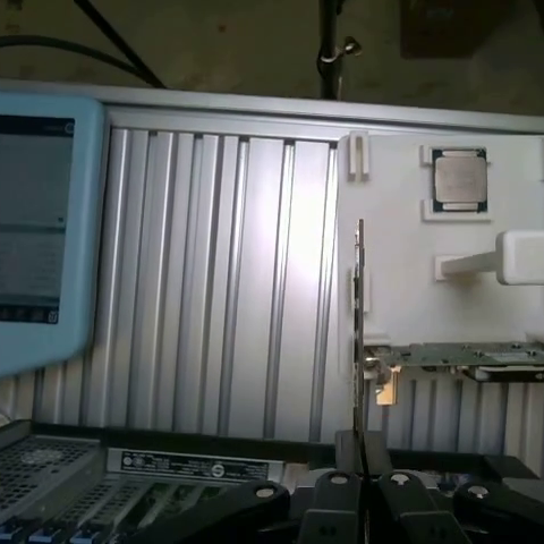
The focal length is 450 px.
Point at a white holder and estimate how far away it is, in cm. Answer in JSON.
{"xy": [407, 260], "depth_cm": 37.5}
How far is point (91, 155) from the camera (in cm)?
34.9
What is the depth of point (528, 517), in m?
0.090
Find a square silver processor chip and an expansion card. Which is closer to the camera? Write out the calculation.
Square silver processor chip: pixel (459, 179), depth: about 36.5 cm
Expansion card: pixel (486, 363), depth: about 30.1 cm
Depths: 30.1 < 36.5
Answer: expansion card
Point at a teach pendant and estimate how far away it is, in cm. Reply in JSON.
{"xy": [22, 227], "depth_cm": 35.2}
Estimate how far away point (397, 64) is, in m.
1.268
